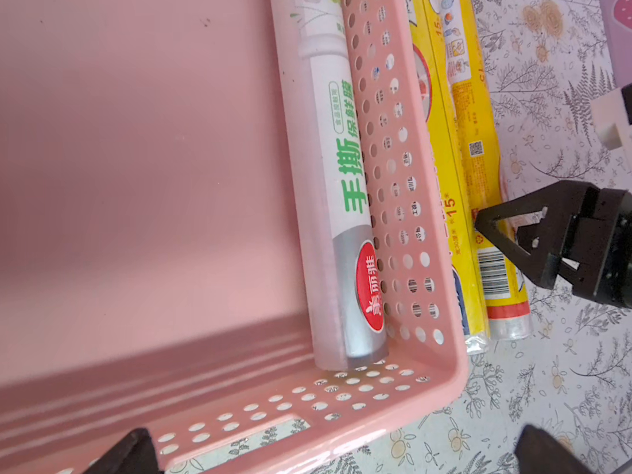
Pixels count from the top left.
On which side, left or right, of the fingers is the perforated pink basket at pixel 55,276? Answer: left
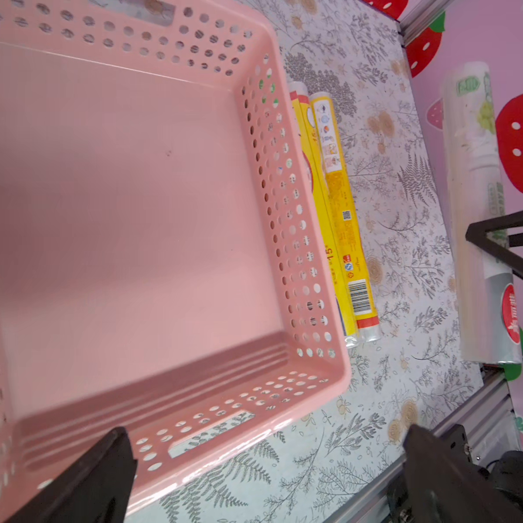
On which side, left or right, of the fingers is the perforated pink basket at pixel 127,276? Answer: left
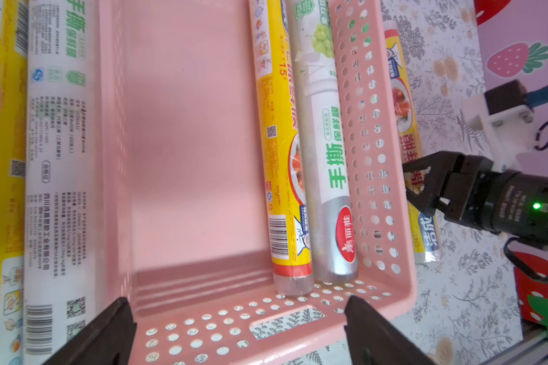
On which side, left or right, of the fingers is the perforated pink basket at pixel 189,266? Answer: left
